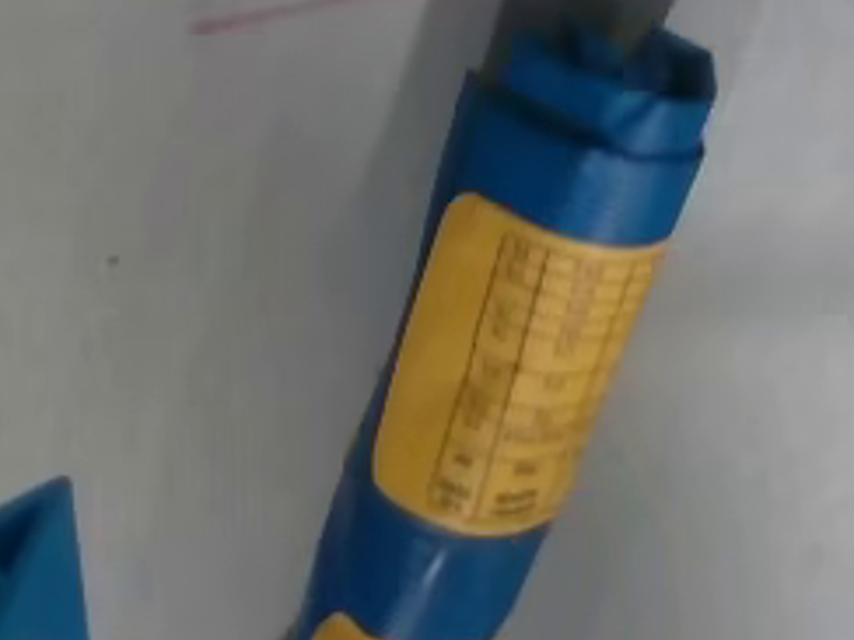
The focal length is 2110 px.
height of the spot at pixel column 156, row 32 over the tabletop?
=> About 0 mm
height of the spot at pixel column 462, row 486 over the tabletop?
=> About 35 mm
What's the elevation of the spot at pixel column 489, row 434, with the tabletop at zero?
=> About 36 mm
